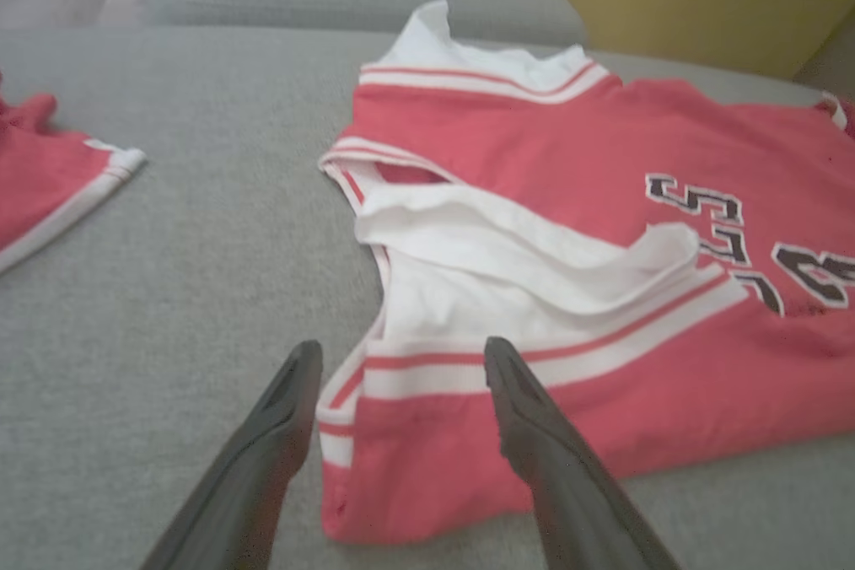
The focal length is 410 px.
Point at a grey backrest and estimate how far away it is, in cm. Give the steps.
Pixel: (512, 18)
Edge pixels: (148, 20), (580, 20)
Apparent span = 580 - 148 = 432 px
Real span ≈ 52.0 cm
Distance = focal length * real span / apparent span = 410 * 52.0 / 432 = 49.4 cm
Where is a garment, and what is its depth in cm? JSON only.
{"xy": [684, 239], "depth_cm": 13.9}
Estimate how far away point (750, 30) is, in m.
0.498
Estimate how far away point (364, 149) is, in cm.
18.9
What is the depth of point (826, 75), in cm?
56.5
